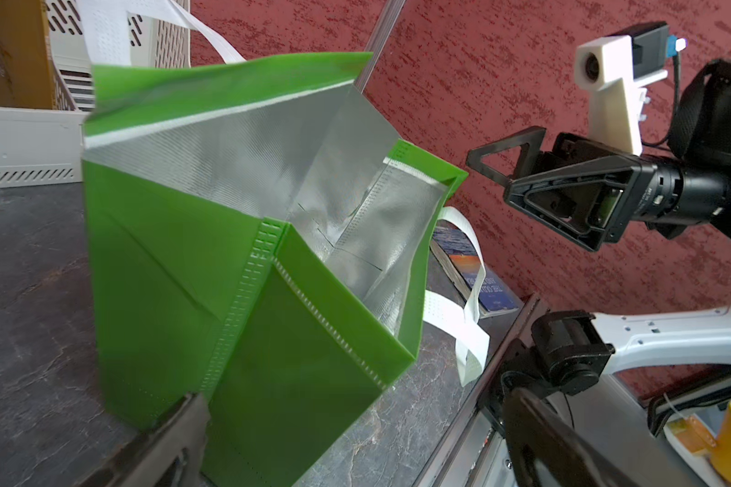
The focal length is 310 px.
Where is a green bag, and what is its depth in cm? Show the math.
Position in the image: (228, 316)
Edge pixels: (268, 57), (291, 485)
Span in pixels = sqrt((291 - 268)^2 + (485 - 57)^2) = 429 px
True span ≈ 22.9 cm
Distance = focal length * true span / span in pixels = 310 * 22.9 / 429 = 16.5 cm
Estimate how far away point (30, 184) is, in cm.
34.4
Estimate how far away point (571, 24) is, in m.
0.613
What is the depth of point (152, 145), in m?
0.129
